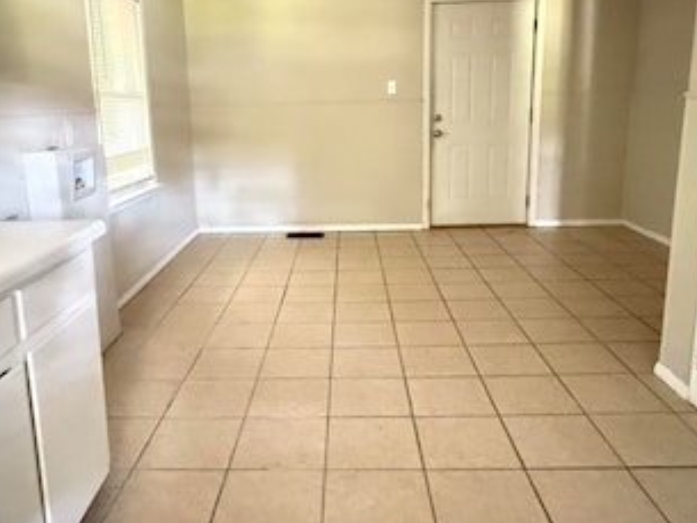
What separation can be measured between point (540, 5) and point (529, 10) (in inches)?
4.0

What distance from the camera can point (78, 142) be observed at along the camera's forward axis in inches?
110

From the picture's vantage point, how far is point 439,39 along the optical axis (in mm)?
4783

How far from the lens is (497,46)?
4.80 m

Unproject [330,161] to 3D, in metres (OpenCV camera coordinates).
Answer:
(-0.19, -0.97, 5.08)

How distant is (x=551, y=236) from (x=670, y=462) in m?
3.13

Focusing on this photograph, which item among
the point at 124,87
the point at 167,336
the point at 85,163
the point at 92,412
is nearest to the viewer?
the point at 92,412

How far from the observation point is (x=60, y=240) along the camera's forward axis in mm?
1401

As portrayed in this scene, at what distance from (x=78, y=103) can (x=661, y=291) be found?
3636 millimetres

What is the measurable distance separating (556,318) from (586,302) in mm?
355

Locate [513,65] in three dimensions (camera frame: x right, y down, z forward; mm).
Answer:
(1445, -1777, 4844)

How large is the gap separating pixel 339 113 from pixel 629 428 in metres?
3.58

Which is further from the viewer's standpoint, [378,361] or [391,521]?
[378,361]

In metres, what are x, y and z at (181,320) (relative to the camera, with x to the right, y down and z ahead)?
(-0.99, 0.33, 3.23)

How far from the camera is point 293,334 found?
3045 mm

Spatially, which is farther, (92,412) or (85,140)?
(85,140)

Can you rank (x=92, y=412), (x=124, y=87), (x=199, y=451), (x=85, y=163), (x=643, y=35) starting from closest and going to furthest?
(x=92, y=412)
(x=199, y=451)
(x=85, y=163)
(x=124, y=87)
(x=643, y=35)

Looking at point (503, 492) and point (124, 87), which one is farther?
point (124, 87)

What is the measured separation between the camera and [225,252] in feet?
15.2

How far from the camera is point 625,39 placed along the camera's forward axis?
4775 millimetres

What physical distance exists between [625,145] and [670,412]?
3447mm

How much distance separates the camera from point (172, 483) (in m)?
1.91

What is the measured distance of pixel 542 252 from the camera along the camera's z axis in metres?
4.48
